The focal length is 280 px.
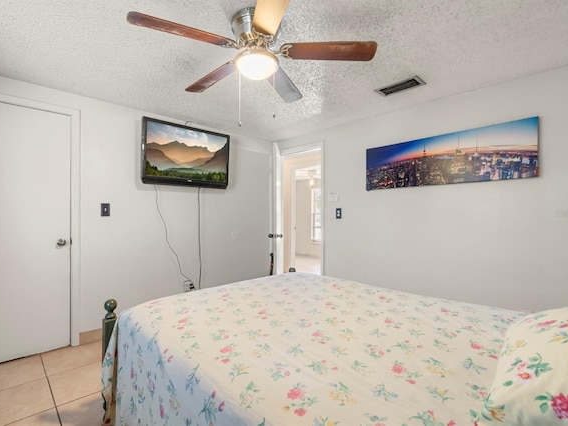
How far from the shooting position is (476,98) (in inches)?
95.6

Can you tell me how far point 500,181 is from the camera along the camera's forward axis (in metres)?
2.32

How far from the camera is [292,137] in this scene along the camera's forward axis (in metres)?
3.85

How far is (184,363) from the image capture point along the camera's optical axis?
3.13ft

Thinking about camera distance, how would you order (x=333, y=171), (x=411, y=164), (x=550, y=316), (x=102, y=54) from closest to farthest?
(x=550, y=316) < (x=102, y=54) < (x=411, y=164) < (x=333, y=171)

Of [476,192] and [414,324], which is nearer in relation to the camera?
[414,324]

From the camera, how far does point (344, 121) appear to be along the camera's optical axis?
3212mm

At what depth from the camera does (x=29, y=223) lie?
86.8 inches

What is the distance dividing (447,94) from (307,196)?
555cm

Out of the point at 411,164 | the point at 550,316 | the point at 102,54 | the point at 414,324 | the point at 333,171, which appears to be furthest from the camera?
the point at 333,171

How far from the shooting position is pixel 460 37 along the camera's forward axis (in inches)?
67.8

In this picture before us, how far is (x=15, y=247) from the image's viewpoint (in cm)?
215

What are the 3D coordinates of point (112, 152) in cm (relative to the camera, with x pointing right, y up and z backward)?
(-164, 58, -264)

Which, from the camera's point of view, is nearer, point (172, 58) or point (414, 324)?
point (414, 324)

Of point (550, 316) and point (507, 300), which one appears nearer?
point (550, 316)

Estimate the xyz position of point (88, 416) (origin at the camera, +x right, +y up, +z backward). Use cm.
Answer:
(-113, -118, -159)

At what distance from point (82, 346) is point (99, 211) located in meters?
1.20

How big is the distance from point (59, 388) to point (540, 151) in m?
3.77

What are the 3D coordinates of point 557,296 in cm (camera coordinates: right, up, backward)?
(193, -59, -208)

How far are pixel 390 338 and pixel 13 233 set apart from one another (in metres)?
2.76

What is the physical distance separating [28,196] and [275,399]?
258 cm

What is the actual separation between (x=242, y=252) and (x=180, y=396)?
9.04 ft

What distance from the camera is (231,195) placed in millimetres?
3552
